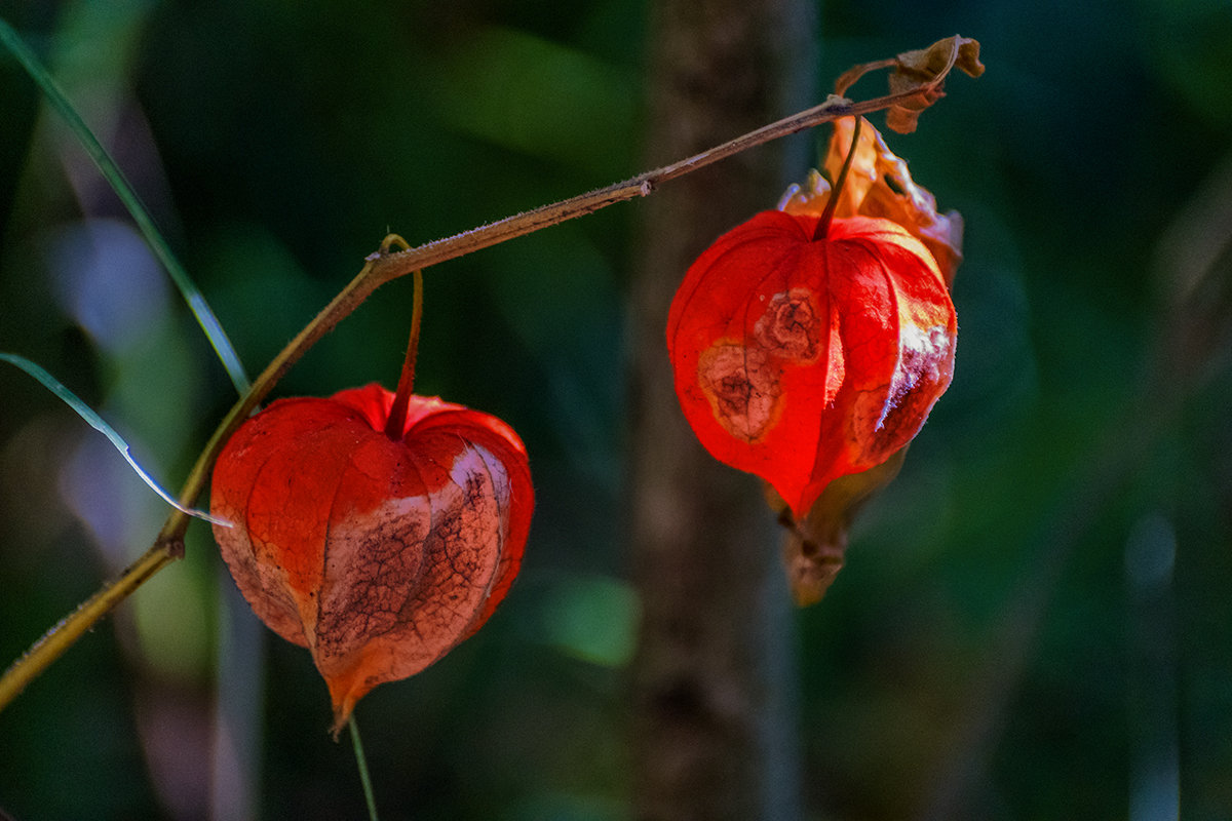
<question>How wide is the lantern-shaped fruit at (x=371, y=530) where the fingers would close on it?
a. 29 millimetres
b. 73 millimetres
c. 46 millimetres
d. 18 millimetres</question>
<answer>c.</answer>
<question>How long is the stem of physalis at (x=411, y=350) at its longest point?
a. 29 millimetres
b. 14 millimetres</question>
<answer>a.</answer>
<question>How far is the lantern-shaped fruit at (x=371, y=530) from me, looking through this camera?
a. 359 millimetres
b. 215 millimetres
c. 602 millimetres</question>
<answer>b.</answer>
